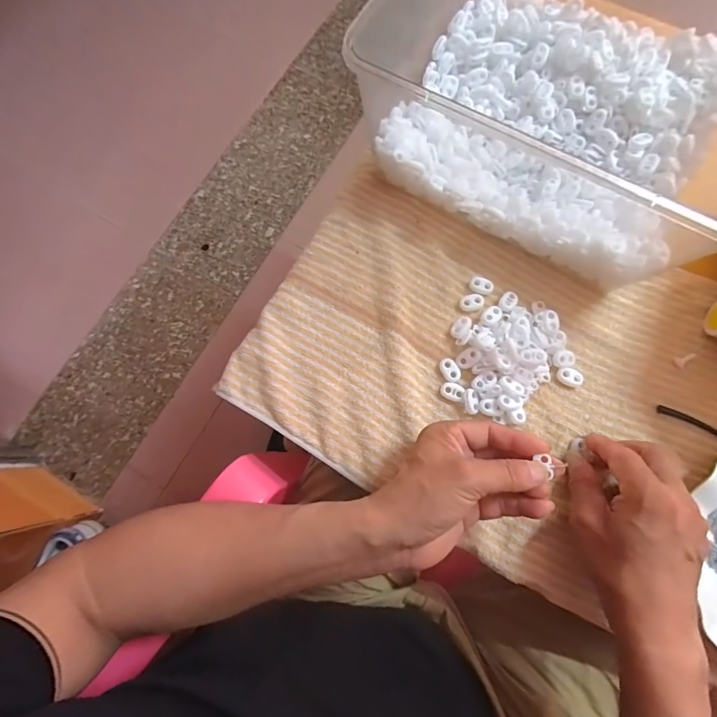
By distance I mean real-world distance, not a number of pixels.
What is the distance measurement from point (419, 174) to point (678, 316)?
27.4 cm

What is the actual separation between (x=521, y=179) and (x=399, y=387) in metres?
0.245

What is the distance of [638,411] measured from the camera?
359mm

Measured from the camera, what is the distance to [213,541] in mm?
289

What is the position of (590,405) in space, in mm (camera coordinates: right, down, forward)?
(205, 42, 361)

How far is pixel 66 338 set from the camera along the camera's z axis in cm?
116.1

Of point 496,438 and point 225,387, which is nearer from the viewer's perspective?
point 496,438

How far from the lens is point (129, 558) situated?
0.950ft

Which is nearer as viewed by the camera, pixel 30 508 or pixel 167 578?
pixel 167 578

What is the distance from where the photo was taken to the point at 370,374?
0.371m

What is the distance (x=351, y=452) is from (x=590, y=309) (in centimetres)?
25.9

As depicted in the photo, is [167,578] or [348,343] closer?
[167,578]

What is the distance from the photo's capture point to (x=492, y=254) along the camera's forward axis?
396 mm

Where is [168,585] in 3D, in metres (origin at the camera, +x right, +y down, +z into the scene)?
(-0.133, 0.159, 0.286)

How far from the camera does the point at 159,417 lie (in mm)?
864

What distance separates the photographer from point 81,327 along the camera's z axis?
119.4cm

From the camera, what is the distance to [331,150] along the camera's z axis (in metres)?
1.020

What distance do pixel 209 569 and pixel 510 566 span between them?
0.232 m

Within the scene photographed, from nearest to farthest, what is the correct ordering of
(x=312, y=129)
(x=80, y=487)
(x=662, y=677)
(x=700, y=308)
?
1. (x=662, y=677)
2. (x=700, y=308)
3. (x=80, y=487)
4. (x=312, y=129)

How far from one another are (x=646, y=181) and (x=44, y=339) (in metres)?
1.362

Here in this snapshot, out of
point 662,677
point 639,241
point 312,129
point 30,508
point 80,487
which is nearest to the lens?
point 662,677

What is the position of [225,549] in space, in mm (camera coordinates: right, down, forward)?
(-93, 133, 284)

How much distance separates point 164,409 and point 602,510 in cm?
82.7
